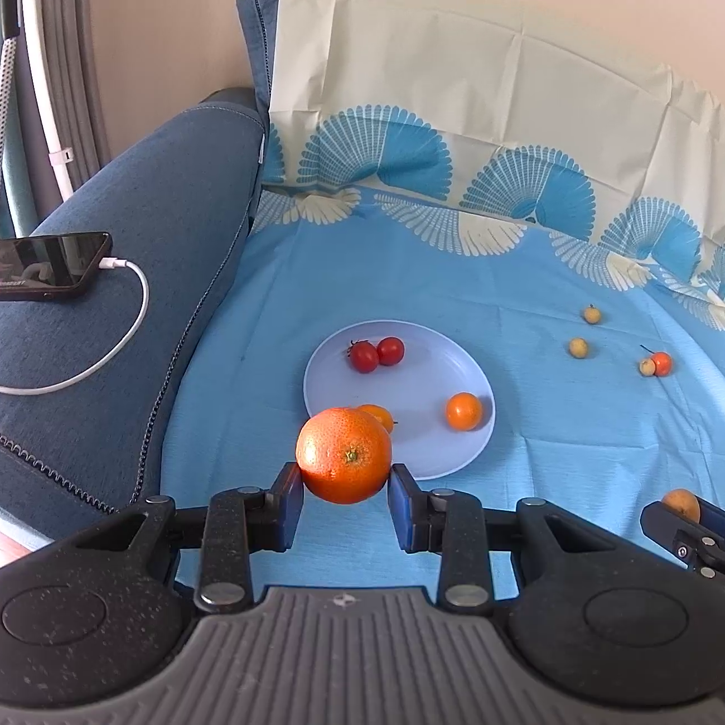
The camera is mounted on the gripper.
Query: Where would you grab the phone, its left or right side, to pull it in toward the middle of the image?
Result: right
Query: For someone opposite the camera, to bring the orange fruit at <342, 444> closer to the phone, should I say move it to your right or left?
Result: right
